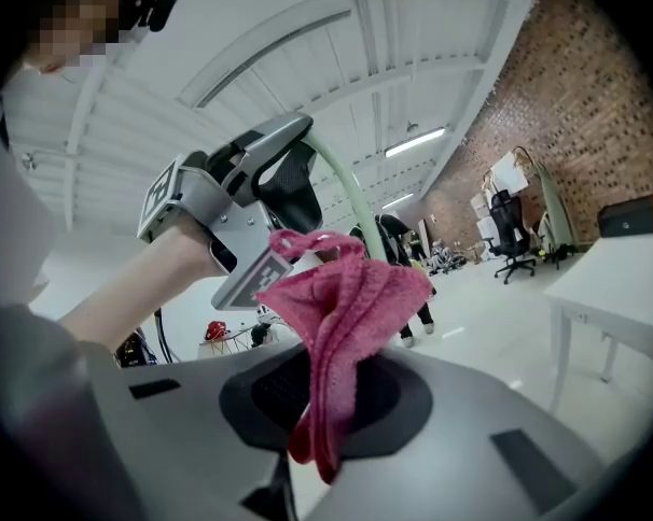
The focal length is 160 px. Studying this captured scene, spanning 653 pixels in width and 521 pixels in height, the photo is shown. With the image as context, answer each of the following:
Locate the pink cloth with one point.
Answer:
[350,303]

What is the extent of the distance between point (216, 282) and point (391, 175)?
5.078 metres

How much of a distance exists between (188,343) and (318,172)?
12.857 feet

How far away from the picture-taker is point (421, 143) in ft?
9.155

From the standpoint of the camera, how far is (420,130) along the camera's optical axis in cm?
236.1

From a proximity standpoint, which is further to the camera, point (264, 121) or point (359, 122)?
point (359, 122)

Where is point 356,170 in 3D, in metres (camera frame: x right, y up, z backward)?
(0.600, 1.822, -3.003)

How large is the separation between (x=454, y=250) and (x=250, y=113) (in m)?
6.274

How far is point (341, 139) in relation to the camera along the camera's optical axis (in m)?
2.190

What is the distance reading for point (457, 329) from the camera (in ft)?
4.572

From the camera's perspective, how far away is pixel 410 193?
205.67 inches

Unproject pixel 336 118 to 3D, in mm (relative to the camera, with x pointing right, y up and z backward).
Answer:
(137, 1913, -1768)

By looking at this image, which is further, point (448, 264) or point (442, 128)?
point (448, 264)

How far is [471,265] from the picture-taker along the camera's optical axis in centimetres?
302.6

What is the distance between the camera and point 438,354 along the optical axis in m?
1.224

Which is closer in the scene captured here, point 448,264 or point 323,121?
point 323,121

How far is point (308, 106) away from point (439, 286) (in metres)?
3.801

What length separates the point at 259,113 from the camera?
133.1 cm
